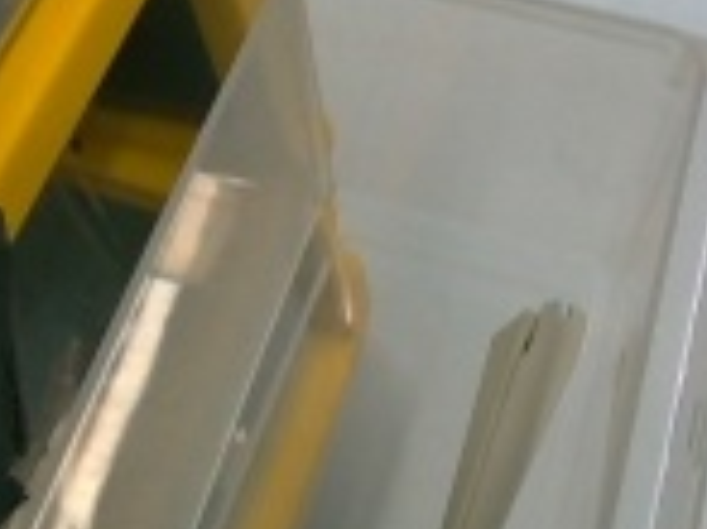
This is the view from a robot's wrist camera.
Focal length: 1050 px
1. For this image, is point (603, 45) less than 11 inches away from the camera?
yes
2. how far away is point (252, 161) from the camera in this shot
6.8 inches
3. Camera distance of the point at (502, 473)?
7.7 inches
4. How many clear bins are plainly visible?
Just one.
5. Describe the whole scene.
A transparent, straight-sided plastic bin fills most of the view, with a long, narrow beige object lying in it at the lower right. Yellow bars stand against a dark background at the upper left, and light reflects off the clear plastic wall.
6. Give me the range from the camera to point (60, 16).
5.7 inches
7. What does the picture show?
A blurry close-up of a clear plastic container with a long beige object inside, next to a yellow frame.
